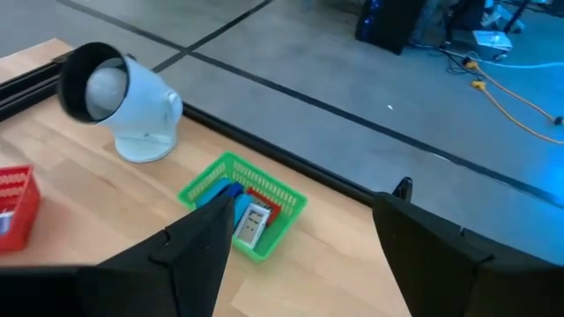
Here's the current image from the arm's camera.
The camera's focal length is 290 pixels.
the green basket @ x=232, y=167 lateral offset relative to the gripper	left: 90 millimeters
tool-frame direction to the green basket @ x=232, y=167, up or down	down
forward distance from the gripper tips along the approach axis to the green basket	333 millimeters
